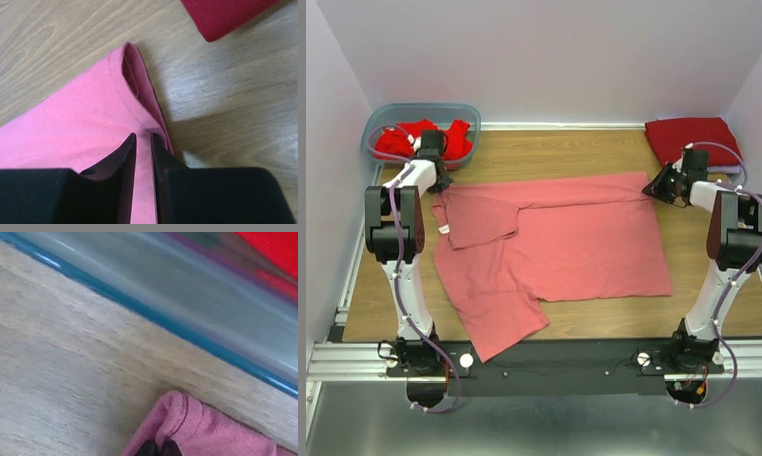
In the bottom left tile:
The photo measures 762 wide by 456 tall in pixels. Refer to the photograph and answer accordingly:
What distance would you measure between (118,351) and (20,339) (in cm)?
3.3

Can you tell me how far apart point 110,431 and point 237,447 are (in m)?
0.045

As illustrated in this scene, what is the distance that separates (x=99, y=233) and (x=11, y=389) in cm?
6.0

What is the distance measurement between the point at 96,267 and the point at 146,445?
60mm

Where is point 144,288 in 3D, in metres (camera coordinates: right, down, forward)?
(-0.001, -0.018, 0.145)

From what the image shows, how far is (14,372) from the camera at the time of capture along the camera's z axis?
15.0 cm

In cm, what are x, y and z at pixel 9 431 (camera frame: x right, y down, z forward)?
(-4.9, 3.1, 15.4)

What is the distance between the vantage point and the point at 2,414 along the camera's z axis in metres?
0.153

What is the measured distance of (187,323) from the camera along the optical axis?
146 mm

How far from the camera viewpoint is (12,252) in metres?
0.145

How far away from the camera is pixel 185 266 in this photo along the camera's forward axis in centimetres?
14.3

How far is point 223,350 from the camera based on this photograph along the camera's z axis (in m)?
0.147

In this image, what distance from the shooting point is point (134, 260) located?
0.472 ft

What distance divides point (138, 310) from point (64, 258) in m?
0.029

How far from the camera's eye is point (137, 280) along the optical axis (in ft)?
0.474

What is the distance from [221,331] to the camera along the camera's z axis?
14.6 centimetres

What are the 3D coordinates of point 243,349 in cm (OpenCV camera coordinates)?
(3.2, 0.2, 14.6)
